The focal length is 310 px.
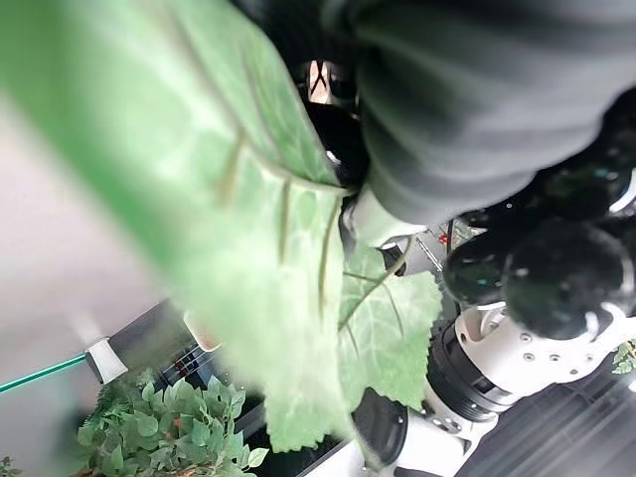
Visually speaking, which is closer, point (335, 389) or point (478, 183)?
point (478, 183)

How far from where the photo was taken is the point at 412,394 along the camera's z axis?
0.532 ft

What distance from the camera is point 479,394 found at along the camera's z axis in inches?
7.83

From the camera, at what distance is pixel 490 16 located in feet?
0.14

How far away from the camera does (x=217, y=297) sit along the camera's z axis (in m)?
0.08

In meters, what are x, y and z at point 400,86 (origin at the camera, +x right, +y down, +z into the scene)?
(0.014, -0.031, 0.056)

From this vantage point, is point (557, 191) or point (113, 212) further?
point (557, 191)

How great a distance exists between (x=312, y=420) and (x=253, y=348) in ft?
0.15

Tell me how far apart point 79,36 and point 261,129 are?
0.04 meters

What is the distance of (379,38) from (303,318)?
0.07 meters

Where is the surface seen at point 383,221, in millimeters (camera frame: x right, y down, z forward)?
(17, -10, 92)

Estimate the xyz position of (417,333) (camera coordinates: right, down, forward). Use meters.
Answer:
(0.049, 0.040, 0.163)

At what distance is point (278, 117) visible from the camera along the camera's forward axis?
8.3 centimetres

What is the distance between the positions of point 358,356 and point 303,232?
0.278 ft

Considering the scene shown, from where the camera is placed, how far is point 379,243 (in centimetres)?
10.7

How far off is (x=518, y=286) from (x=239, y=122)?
91 mm

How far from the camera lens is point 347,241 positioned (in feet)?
0.41

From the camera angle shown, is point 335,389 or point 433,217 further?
point 335,389

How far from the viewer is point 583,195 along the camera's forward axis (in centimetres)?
9.6

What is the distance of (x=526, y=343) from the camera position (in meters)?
0.18

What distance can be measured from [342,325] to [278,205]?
3.09 inches
